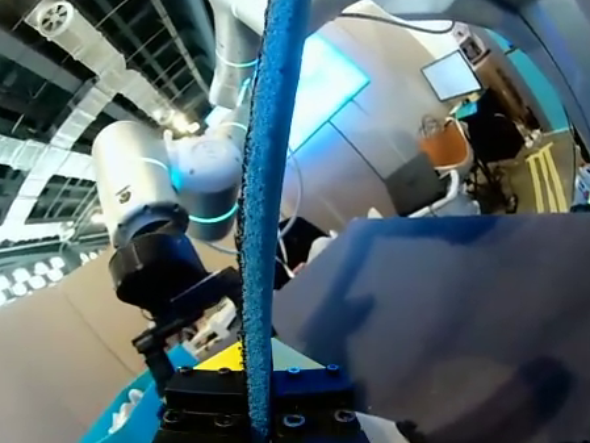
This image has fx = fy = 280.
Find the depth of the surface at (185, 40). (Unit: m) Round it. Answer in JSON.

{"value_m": 4.9}

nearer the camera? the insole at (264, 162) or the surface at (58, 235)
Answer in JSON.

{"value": "insole at (264, 162)"}

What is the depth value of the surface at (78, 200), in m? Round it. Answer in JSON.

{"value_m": 5.6}

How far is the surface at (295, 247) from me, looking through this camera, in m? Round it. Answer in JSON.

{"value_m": 1.7}

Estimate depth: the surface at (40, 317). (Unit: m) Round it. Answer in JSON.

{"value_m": 1.4}

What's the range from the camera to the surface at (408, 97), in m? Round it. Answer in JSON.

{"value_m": 2.1}

